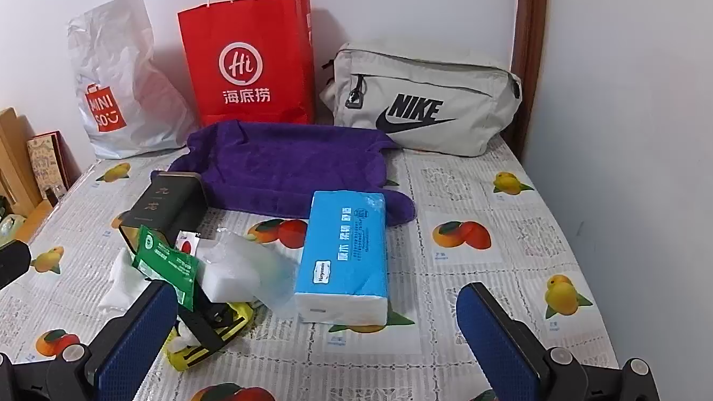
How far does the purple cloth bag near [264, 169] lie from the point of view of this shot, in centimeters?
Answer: 55.2 centimeters
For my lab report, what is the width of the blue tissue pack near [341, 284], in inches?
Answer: 3.3 inches
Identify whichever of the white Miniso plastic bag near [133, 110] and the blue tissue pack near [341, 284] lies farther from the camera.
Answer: the white Miniso plastic bag
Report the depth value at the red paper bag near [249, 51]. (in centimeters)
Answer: 54.8 centimeters
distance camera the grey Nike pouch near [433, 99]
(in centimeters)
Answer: 53.6 centimeters
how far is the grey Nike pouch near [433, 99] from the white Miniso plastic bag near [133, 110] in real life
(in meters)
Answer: 0.549 meters
